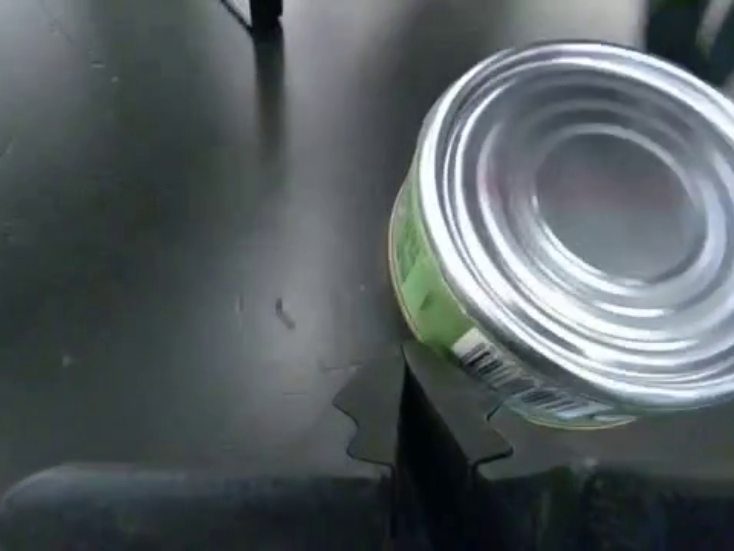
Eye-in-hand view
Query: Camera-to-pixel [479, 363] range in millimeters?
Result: 95
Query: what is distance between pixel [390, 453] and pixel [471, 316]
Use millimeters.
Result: 36
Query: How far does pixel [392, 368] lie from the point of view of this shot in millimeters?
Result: 87
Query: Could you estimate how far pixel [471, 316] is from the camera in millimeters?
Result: 89
